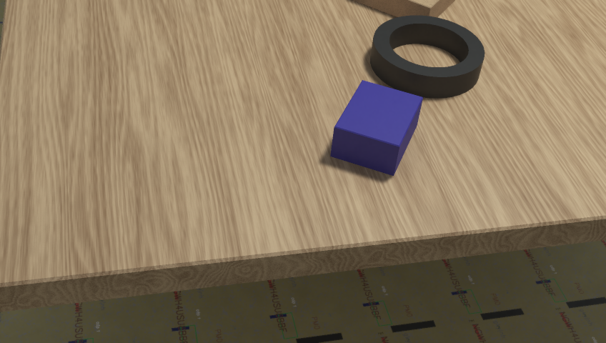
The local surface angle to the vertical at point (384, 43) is 90°.
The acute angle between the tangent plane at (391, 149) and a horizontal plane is 90°.
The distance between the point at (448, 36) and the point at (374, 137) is 8 in.
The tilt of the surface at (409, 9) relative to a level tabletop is 90°.
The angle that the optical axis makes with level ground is 42°.
